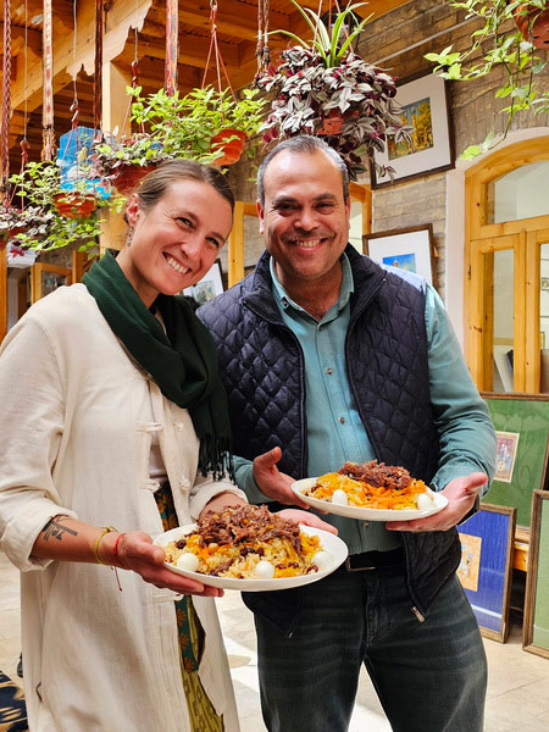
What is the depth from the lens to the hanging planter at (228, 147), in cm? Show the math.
Opposite edges: (229, 129), (229, 165)
Real span parallel to the image plane ≈ 17.3 cm
Apparent span = 165 - 129 = 36 px
Focal length ≈ 790 px
Distance from the camera = focal length × real span / apparent span = 790 × 17.3 / 36 = 379.6 cm
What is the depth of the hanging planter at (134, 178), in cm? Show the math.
Opposite edges: (152, 165), (125, 195)
Real span parallel to the image plane ≈ 18.7 cm
Apparent span = √((152 - 125)² + (195 - 165)²) = 40 px
Distance from the camera = focal length × real span / apparent span = 790 × 18.7 / 40 = 369.3 cm
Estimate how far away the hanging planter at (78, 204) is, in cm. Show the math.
Opposite edges: (54, 205), (97, 205)
Real span parallel to the image plane ≈ 24.6 cm
Apparent span = 97 - 54 = 43 px
Distance from the camera = focal length × real span / apparent span = 790 × 24.6 / 43 = 452.0 cm
